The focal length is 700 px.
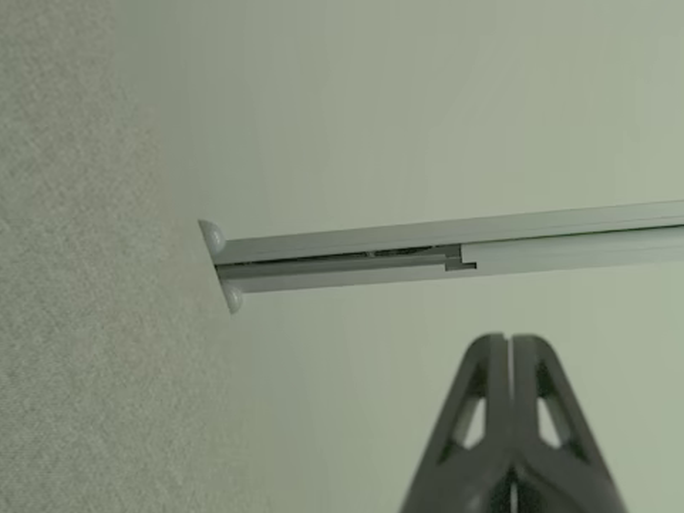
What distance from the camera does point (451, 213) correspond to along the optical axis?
750 millimetres

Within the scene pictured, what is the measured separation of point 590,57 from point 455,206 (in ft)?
0.677

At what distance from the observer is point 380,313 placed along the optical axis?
81.8cm

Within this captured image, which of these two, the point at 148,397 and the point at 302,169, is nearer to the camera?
the point at 148,397

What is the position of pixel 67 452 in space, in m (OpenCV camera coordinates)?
(-0.093, 0.069, 0.268)

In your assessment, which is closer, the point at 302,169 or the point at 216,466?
the point at 216,466

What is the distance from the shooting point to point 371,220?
769 millimetres

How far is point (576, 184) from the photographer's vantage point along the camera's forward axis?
28.05 inches

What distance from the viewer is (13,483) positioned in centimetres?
24.0

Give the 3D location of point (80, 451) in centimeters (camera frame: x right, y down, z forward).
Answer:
(-9.1, 7.0, 27.4)

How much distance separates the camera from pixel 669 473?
86.5 centimetres

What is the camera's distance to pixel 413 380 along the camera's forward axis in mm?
851

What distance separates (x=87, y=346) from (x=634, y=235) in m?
0.609

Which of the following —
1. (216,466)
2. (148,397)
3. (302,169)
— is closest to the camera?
(148,397)

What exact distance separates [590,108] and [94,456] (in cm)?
56.5

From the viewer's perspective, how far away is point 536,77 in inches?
26.43

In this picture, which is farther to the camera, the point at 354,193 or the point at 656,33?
the point at 354,193

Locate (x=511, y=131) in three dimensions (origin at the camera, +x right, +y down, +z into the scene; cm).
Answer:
(17.1, -12.9, 69.9)

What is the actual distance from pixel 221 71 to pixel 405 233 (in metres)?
0.238

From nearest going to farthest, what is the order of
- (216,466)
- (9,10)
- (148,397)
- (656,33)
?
(9,10), (148,397), (216,466), (656,33)

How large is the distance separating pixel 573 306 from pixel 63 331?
2.017 ft

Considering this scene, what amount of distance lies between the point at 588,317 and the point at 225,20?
487mm

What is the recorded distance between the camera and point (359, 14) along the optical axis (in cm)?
67.4
